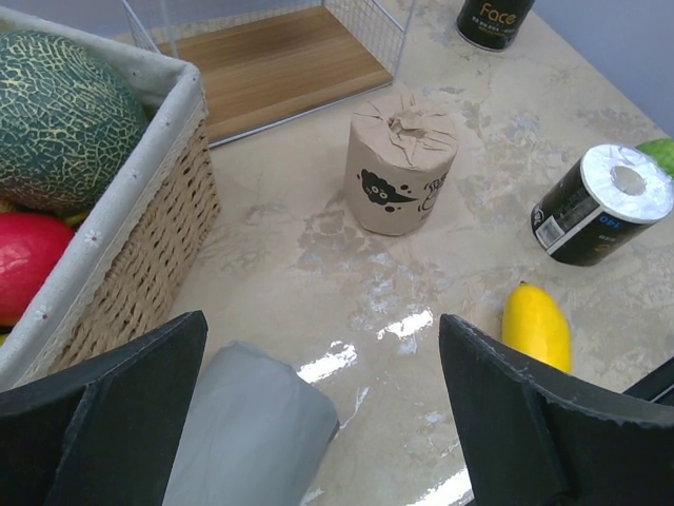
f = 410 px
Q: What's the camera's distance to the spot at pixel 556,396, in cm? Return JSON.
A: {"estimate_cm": 7.5}
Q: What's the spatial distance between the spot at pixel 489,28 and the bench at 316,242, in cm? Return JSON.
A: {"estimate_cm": 47.4}
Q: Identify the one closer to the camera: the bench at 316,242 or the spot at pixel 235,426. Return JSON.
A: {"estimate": "spot at pixel 235,426"}
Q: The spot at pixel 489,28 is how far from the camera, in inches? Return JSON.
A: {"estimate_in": 25.4}
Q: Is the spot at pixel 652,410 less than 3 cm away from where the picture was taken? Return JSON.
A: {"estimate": false}
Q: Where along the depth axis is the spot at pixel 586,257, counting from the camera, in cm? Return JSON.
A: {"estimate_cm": 46.6}
